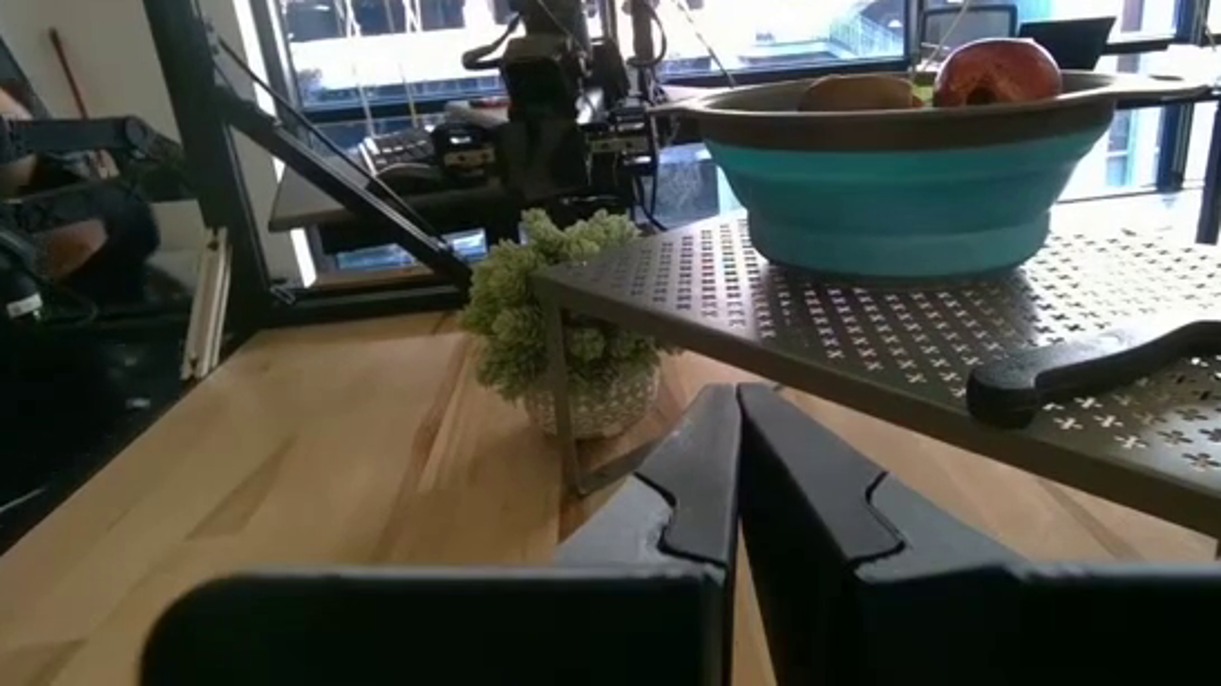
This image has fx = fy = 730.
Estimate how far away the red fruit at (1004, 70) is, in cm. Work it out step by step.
Real size ≈ 4.2 cm
Opposite edges: (938, 74), (1057, 67)
Size in pixels = √((1057 - 938)² + (74 - 67)²) = 119 px
Distance = focal length · real size / size in pixels = 730 · 4.2 / 119 = 25.8 cm
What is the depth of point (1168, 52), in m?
3.595
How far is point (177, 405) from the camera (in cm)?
56.7
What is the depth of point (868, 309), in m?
0.295
